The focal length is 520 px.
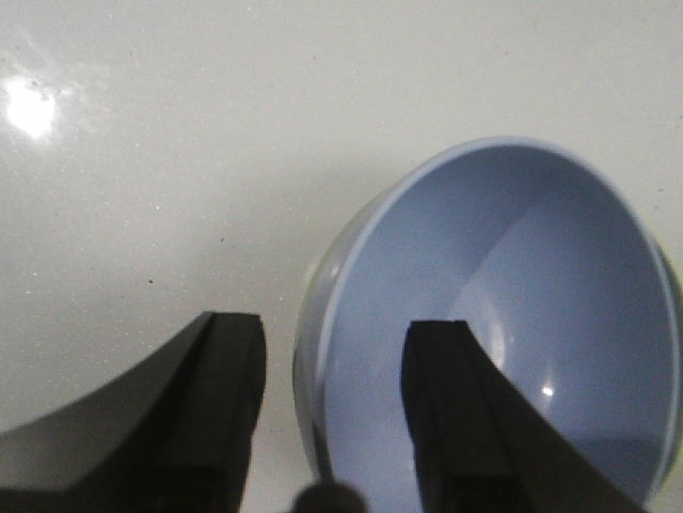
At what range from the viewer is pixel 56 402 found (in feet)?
0.676

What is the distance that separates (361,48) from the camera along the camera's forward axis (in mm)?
232

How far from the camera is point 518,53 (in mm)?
239

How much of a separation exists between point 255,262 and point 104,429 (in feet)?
0.481

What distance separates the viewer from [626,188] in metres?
0.240

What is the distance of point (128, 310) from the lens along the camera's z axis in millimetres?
212

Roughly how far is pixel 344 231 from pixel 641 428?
5.01 inches

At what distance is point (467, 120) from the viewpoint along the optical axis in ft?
0.769

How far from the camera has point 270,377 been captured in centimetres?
21.5

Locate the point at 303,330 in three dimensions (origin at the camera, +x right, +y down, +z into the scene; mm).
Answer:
(-14, 36, 194)

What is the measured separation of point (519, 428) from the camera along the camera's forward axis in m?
0.082

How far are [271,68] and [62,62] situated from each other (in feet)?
0.280

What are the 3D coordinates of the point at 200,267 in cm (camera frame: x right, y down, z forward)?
(-5.9, 1.4, 21.6)

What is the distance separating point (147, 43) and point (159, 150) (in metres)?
0.046

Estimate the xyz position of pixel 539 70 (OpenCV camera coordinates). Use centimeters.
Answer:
(9.0, -7.4, 24.0)

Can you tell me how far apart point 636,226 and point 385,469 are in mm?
119

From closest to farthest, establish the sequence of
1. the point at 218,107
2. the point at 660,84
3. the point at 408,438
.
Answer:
the point at 408,438
the point at 218,107
the point at 660,84

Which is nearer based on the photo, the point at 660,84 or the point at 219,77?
the point at 219,77

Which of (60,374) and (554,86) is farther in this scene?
(554,86)

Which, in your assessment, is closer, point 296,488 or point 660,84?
point 296,488

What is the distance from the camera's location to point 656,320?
0.182 m

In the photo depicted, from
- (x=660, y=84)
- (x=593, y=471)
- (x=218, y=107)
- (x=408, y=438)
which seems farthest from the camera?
(x=660, y=84)

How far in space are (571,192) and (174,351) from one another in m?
0.140
